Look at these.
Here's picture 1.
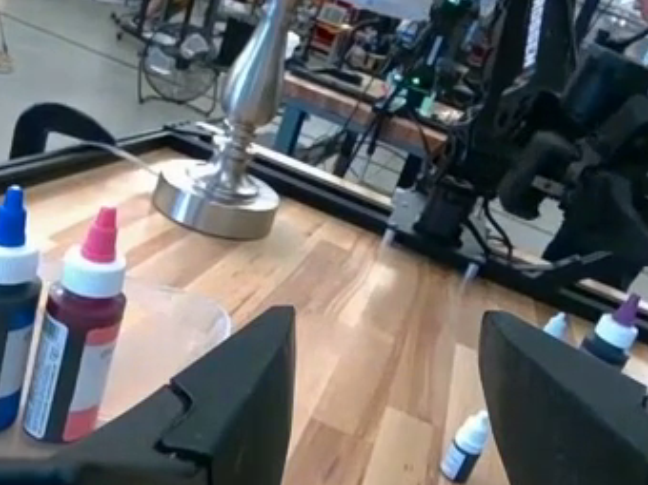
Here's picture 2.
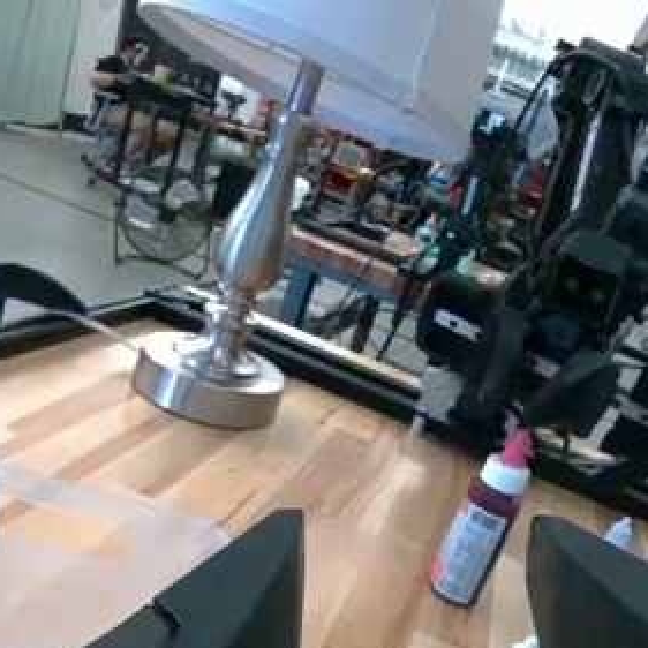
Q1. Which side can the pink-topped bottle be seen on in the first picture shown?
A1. left

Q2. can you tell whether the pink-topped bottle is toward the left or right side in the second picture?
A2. right

